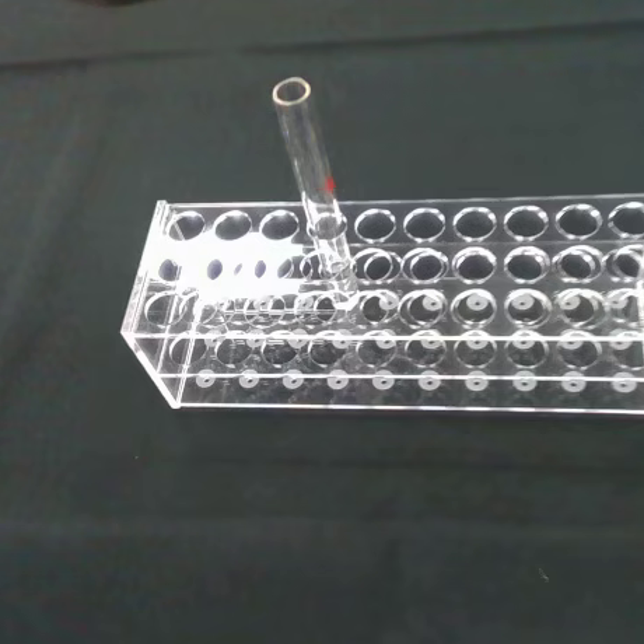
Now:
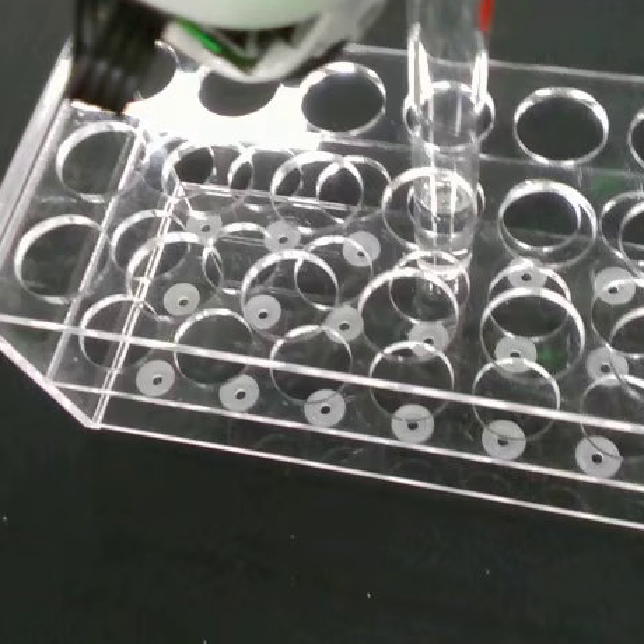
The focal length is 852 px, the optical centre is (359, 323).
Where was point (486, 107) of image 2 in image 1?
[342, 221]
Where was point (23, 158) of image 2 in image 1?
[141, 269]
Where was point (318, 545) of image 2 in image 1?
[297, 442]
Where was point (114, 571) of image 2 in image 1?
[196, 469]
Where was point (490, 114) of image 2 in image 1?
[345, 223]
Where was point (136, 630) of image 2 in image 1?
[211, 493]
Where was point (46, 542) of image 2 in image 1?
[161, 461]
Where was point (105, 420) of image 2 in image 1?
[183, 400]
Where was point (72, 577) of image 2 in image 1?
[176, 474]
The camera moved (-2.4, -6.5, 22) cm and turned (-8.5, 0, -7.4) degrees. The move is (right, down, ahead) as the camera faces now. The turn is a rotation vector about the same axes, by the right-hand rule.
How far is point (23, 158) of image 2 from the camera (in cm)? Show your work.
Same point in image 1: (141, 269)
Lens distortion: small
With the camera's turn undone = (141, 269) rotated by (8.5, 0, 7.4) degrees = (153, 112)
Shift in x = 153 - 23 = 130 px
Pixels from centre = 153 - 359 = -206 px
Depth = (focal length * move right - pixels from centre * move ahead) / shift = (852 * (-2.4) - (-206) * 22) / 130 = (-2044.8 - (-4532)) / 130 = 2487.2 / 130 = 19.1 cm
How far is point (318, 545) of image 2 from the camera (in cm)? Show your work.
Same point in image 1: (297, 442)
Lens distortion: small
With the camera's turn undone = (297, 442) rotated by (8.5, 0, 7.4) degrees = (291, 306)
Shift in y = 306 - 545 = -239 px
Pixels from centre = 306 - 323 = -17 px
Depth = (focal length * move down - pixels from centre * move ahead) / shift = (852 * (-6.5) - (-17) * 22) / (-239) = (-5538 - (-374)) / (-239) = -5164 / (-239) = 21.6 cm
